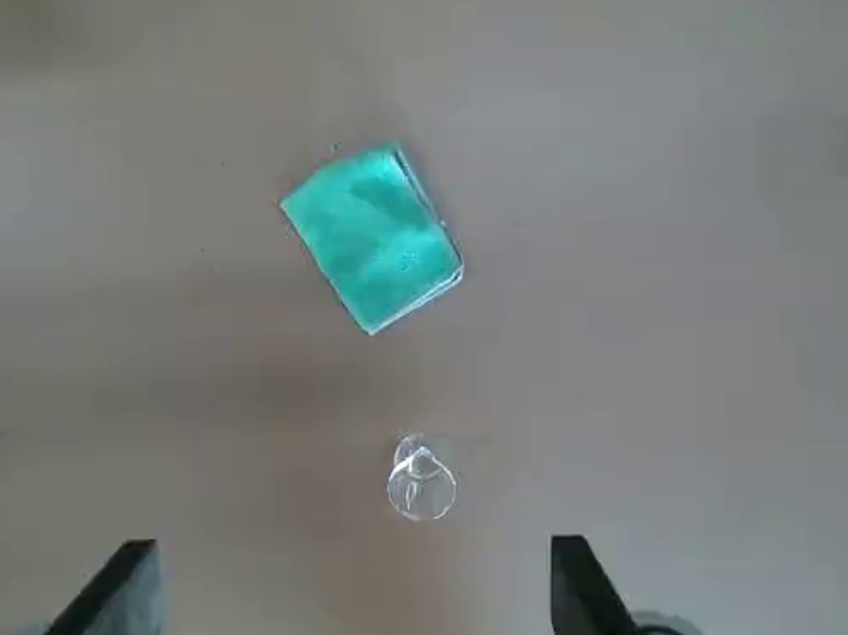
Measure the width of the green cloth from the image.
11.3 cm
